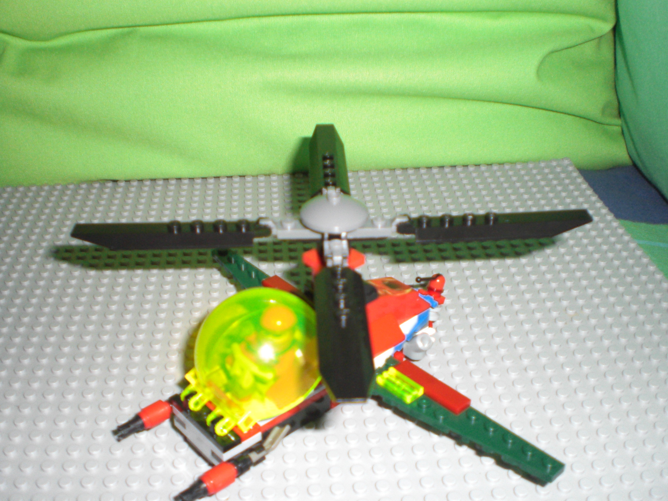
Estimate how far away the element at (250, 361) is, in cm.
25.9
